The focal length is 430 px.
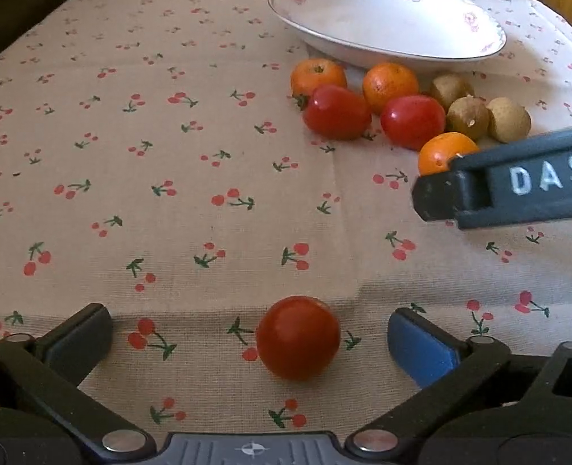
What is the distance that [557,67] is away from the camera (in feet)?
1.046

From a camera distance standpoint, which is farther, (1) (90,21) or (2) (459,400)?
(1) (90,21)

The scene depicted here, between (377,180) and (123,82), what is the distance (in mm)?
174

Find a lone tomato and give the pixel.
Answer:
[298,337]

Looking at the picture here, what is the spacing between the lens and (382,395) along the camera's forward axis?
141 millimetres

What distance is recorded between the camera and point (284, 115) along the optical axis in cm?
23.9

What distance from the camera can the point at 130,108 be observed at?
23.7 centimetres

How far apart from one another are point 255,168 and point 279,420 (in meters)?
0.122

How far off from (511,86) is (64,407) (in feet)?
1.110

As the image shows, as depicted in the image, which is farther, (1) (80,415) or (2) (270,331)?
(2) (270,331)

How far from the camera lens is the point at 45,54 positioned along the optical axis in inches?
11.12

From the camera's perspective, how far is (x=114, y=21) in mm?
326

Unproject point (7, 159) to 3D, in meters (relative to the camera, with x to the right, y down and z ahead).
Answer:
(-0.157, -0.041, 0.203)

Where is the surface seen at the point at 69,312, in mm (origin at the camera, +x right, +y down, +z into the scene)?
(-84, 32, 151)

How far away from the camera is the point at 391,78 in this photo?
0.752ft

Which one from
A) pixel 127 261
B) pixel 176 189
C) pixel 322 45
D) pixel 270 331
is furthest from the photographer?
pixel 322 45

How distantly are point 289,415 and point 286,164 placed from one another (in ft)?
0.404

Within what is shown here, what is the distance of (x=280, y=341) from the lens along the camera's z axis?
0.133m
